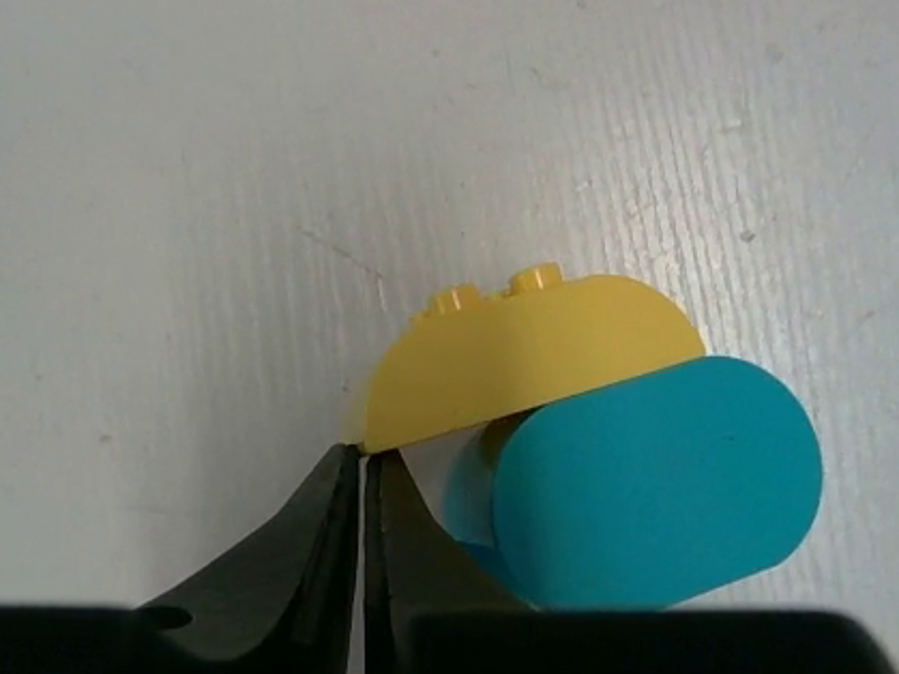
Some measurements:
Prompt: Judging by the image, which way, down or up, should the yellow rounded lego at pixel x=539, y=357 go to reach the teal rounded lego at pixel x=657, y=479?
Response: down

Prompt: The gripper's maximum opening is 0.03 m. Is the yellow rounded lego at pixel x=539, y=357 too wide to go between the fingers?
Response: nope

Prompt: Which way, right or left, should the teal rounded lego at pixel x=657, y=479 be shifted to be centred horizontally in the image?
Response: left

